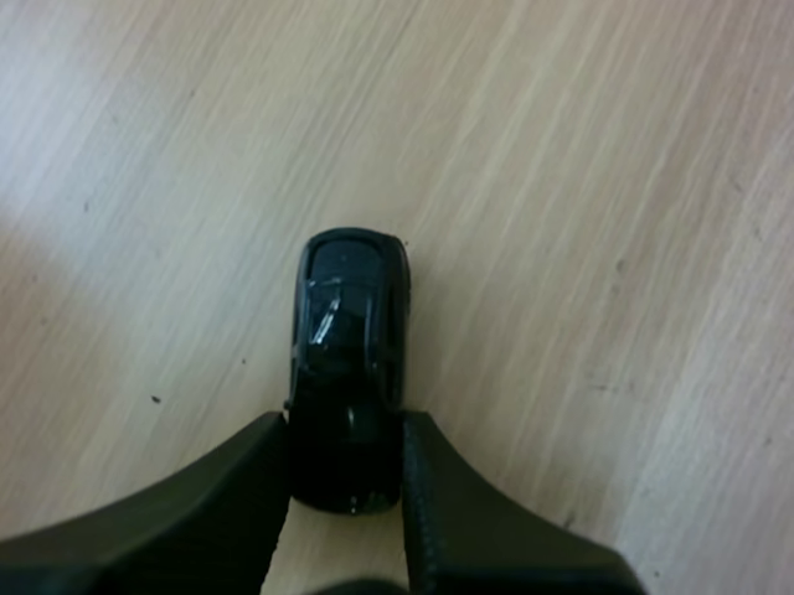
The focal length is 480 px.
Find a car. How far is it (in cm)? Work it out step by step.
Pixel: (350, 334)
Edges: (339, 512), (352, 228)
Apparent size = sqrt((352 - 339)^2 + (512 - 228)^2) = 284 px
Physical size ≈ 6.6 cm
Distance = focal length * physical size / apparent size = 480 * 6.6 / 284 = 11.2 cm
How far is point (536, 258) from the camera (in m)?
0.129
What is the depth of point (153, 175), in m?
0.142
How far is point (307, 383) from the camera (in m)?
0.107
